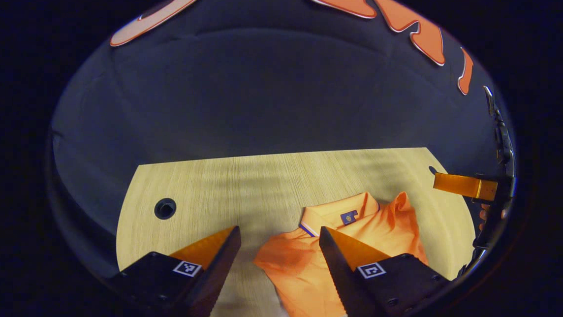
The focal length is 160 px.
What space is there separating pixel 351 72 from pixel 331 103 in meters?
0.08

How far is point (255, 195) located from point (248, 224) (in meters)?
0.07

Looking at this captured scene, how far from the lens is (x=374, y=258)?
7.1 cm

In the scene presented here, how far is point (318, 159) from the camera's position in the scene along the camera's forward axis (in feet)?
1.33

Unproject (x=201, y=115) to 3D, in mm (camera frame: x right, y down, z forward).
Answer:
(-155, -97, 266)

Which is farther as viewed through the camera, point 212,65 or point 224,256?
point 212,65

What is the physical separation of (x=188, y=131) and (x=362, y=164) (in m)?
0.46

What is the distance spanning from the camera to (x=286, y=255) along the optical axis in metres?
0.21

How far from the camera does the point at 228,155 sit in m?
0.38

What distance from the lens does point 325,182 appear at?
35.3 centimetres

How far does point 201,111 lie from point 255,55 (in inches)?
6.01

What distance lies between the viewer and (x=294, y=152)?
0.41 meters

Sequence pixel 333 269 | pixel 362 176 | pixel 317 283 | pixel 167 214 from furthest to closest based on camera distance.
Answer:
1. pixel 362 176
2. pixel 167 214
3. pixel 317 283
4. pixel 333 269

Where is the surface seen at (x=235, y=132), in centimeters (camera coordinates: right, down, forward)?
(-9.7, -6.3, 32.1)

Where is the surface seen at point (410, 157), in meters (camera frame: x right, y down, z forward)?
(0.494, -0.014, 0.455)

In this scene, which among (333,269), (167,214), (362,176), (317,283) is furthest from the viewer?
(362,176)

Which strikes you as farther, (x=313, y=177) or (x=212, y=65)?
(x=313, y=177)

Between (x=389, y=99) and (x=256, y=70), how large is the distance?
0.956ft

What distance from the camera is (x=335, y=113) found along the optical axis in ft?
1.01

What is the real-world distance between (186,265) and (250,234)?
212mm

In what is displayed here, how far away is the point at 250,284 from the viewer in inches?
6.80

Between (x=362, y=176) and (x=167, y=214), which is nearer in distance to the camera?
(x=167, y=214)

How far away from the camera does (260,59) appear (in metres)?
0.19
